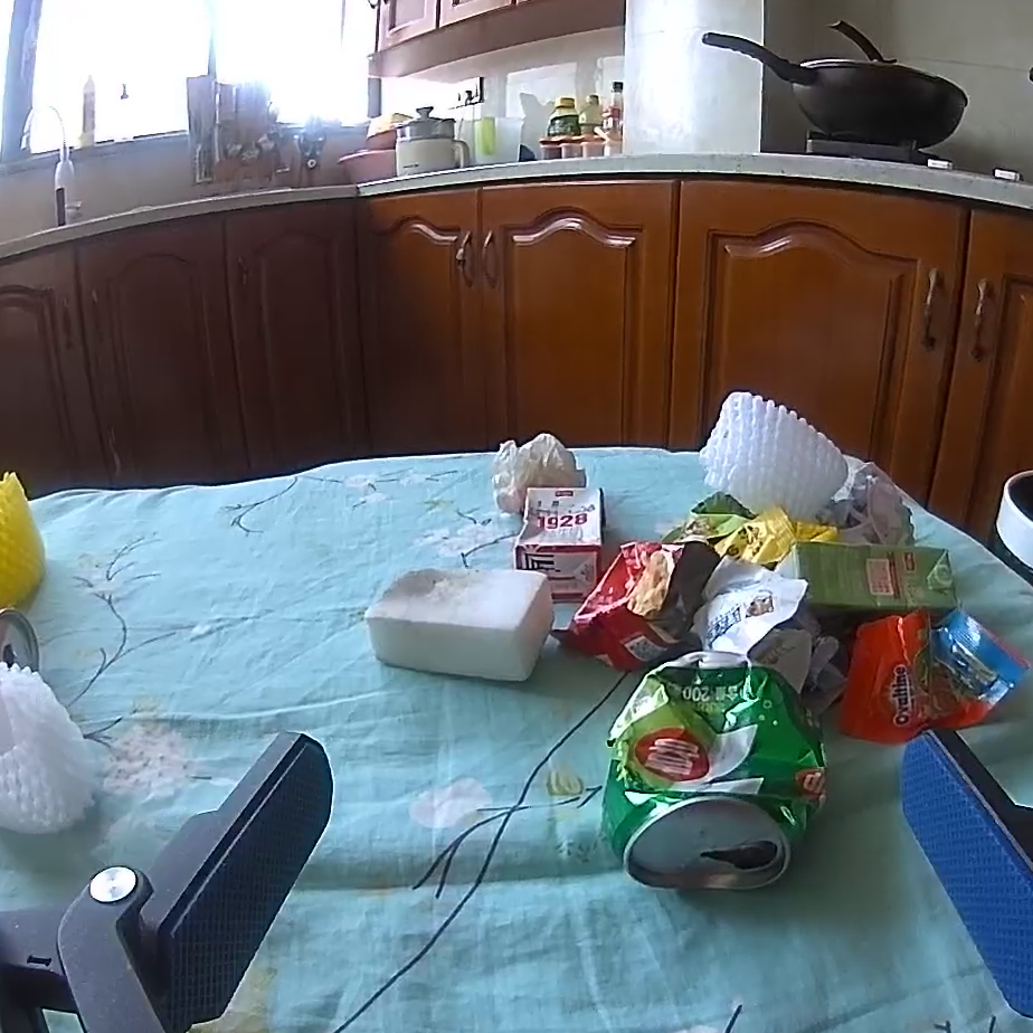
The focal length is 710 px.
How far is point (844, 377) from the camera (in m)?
1.005
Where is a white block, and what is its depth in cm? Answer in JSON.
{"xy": [462, 623], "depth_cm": 37.1}
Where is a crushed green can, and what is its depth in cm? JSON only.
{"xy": [714, 786], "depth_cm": 24.3}
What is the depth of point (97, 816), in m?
0.253
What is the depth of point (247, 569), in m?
0.478
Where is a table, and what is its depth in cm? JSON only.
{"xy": [408, 1002], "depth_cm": 20.0}
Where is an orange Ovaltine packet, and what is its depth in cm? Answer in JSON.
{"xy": [927, 683], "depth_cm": 31.0}
